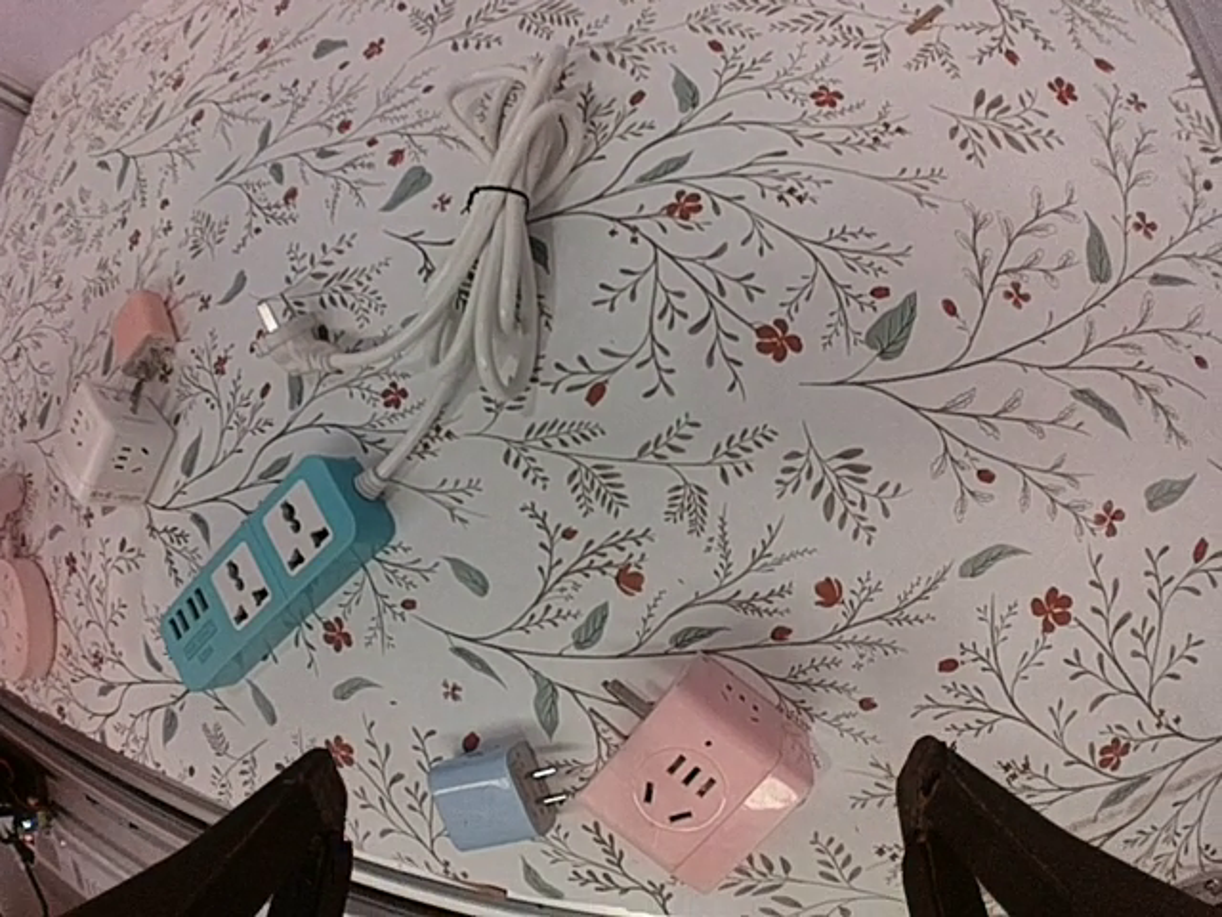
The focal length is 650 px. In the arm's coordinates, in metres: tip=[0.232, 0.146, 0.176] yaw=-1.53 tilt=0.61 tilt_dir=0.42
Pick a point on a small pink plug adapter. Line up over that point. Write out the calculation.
Small pink plug adapter: pixel (715, 768)
Going straight down, the gripper lands at: (722, 635)
Error right in the picture ~ 0.004 m
Error up in the picture ~ -0.035 m
Picture right, in the arm's axes = (cos(yaw), sin(yaw)) = (cos(-1.53), sin(-1.53)) = (0.041, -0.999)
Picture up, in the arm's axes = (-sin(yaw), cos(yaw)) = (0.999, 0.041)
Move = error right * picture right + error up * picture up = 0.004 * (0.041, -0.999) + (-0.035) * (0.999, 0.041) = (-0.035, -0.005) m
New position = tip + move = (0.232, 0.146) + (-0.035, -0.005) = (0.197, 0.141) m
Distance to move = sqrt((-0.035)**2 + (-0.005)**2) = 0.035 m
Already lined up (within 0.02 m)? 0.035 >= 0.02, so no
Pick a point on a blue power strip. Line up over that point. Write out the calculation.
Blue power strip: pixel (312, 535)
Going straight down, the gripper lands at: (722, 635)
Error right in the picture ~ -0.176 m
Error up in the picture ~ 0.041 m
Picture right, in the arm's axes = (cos(yaw), sin(yaw)) = (cos(-1.53), sin(-1.53)) = (0.041, -0.999)
Picture up, in the arm's axes = (-sin(yaw), cos(yaw)) = (0.999, 0.041)
Move = error right * picture right + error up * picture up = -0.176 * (0.041, -0.999) + 0.041 * (0.999, 0.041) = (0.034, 0.178) m
New position = tip + move = (0.232, 0.146) + (0.034, 0.178) = (0.266, 0.324) m
Distance to move = sqrt(0.034**2 + 0.178**2) = 0.181 m
Already lined up (within 0.02 m)? 0.181 >= 0.02, so no
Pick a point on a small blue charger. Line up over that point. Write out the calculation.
Small blue charger: pixel (493, 801)
Going straight down, the gripper lands at: (722, 635)
Error right in the picture ~ -0.091 m
Error up in the picture ~ -0.070 m
Picture right, in the arm's axes = (cos(yaw), sin(yaw)) = (cos(-1.53), sin(-1.53)) = (0.041, -0.999)
Picture up, in the arm's axes = (-sin(yaw), cos(yaw)) = (0.999, 0.041)
Move = error right * picture right + error up * picture up = -0.091 * (0.041, -0.999) + (-0.070) * (0.999, 0.041) = (-0.074, 0.088) m
New position = tip + move = (0.232, 0.146) + (-0.074, 0.088) = (0.158, 0.234) m
Distance to move = sqrt((-0.074)**2 + 0.088**2) = 0.115 m
Already lined up (within 0.02 m)? 0.115 >= 0.02, so no
